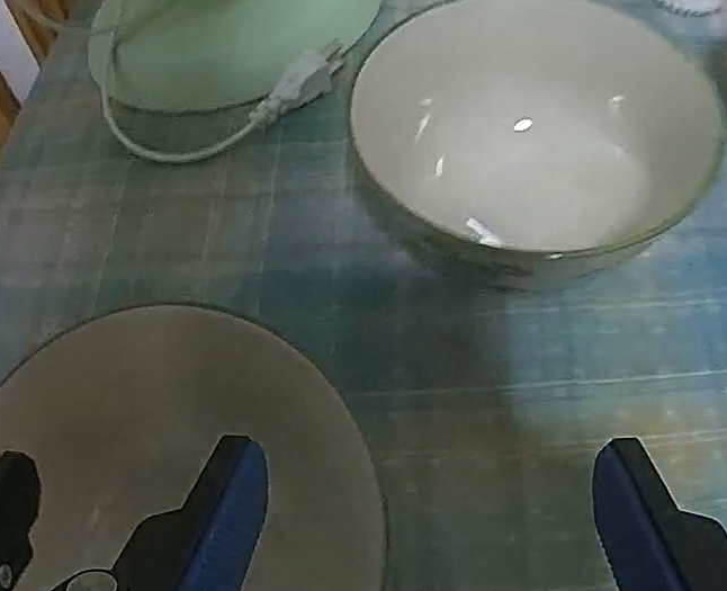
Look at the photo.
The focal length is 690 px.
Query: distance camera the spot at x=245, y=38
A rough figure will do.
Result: 329 millimeters.
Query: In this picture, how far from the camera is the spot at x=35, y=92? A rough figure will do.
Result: 361 millimeters.
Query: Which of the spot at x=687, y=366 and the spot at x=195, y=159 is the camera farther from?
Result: The spot at x=195, y=159.
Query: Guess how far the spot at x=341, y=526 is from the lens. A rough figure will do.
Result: 157 millimeters.
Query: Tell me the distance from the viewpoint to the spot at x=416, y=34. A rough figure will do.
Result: 243 millimeters.
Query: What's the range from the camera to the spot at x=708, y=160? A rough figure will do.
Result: 196 millimeters.
